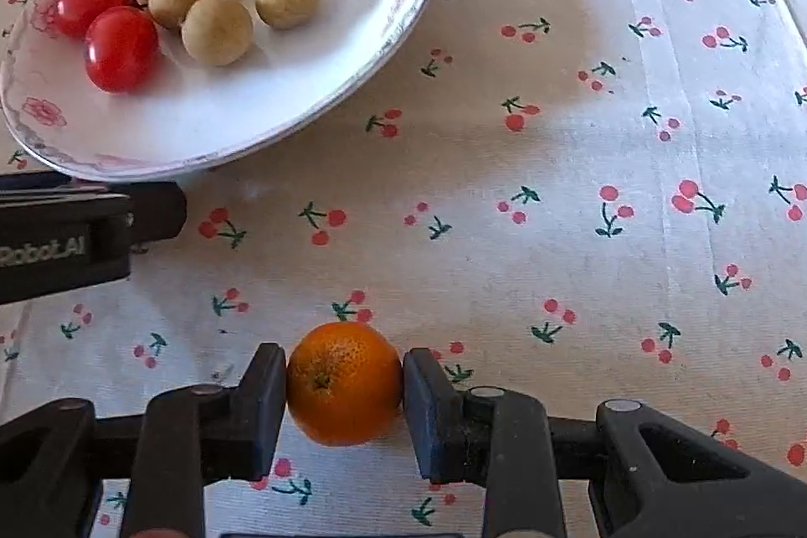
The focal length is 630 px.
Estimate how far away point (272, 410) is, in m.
0.113
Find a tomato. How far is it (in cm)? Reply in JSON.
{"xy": [118, 48], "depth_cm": 22.8}
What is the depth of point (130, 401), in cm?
19.1
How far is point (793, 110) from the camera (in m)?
0.182
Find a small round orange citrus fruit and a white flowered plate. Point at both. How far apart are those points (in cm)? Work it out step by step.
Small round orange citrus fruit: pixel (346, 380), depth ≈ 13.3 cm
White flowered plate: pixel (192, 116), depth ≈ 23.1 cm
Difference across the image ≈ 9.3 cm
Depth difference = 23.1 - 13.3 = 9.8 cm
Total distance = sqrt(difference across the image^2 + depth difference^2) = sqrt(9.3^2 + 9.8^2) = 13.5 cm
